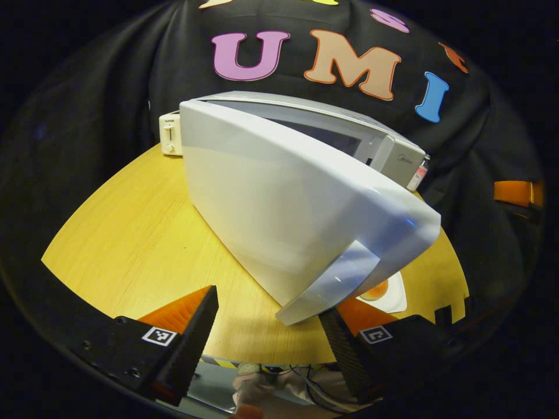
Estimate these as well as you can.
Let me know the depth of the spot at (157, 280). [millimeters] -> Around 225 mm.
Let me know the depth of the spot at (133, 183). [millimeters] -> Around 392 mm.
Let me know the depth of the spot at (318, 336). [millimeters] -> Around 203 mm.
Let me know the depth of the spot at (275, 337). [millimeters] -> Around 195 mm.
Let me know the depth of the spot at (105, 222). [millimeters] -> Around 272 mm.
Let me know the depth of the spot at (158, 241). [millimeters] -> Around 282 mm.
